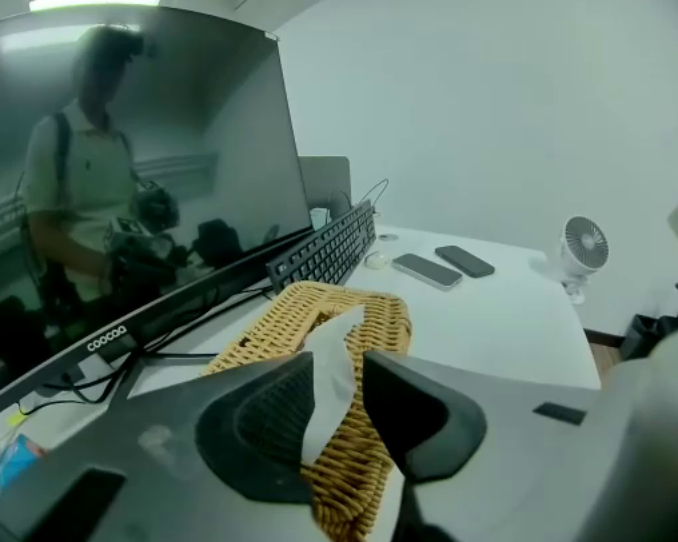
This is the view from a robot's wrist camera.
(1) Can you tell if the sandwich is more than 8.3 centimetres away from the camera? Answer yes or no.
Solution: This photo doesn't show any sandwich.
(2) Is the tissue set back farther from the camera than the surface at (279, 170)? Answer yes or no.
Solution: No.
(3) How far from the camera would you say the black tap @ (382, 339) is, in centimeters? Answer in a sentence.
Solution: The camera can't see the black tap from here.
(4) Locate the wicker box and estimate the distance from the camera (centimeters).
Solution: (310, 314), 18.0 centimetres
